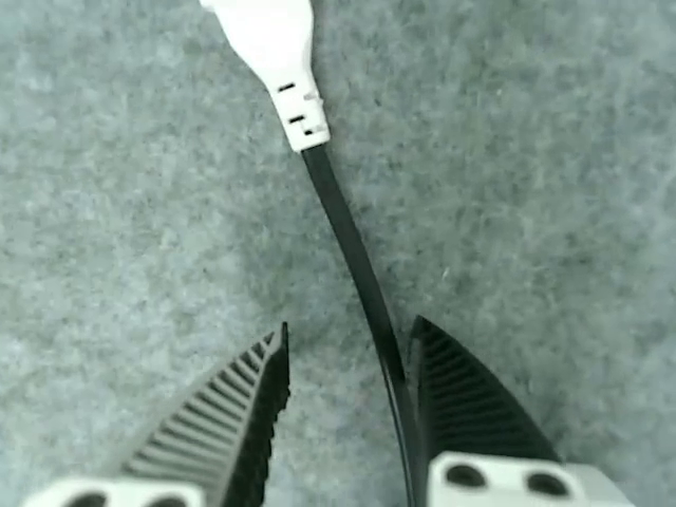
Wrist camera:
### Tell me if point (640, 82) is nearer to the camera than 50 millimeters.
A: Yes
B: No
B

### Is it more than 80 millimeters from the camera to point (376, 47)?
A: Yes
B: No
A

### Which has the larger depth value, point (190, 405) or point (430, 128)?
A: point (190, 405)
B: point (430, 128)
B

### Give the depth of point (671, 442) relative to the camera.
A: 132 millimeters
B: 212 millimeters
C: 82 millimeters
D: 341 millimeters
A

